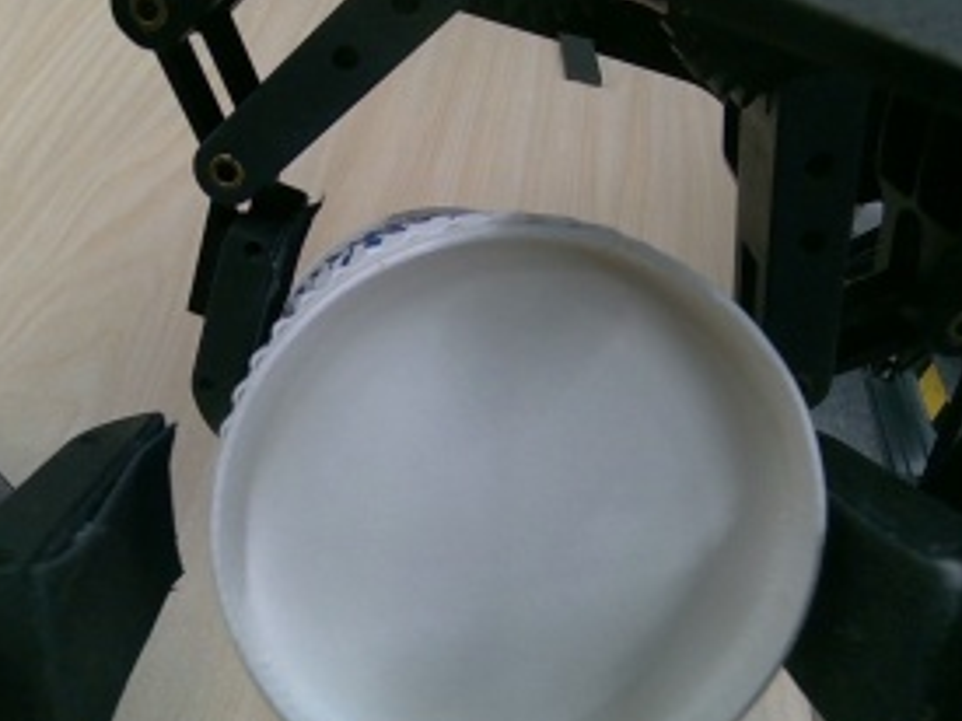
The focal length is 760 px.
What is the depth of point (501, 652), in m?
0.082
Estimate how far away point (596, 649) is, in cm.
8.2
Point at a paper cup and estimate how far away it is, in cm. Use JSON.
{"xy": [515, 509], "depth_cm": 8.0}
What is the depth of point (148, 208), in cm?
28.5
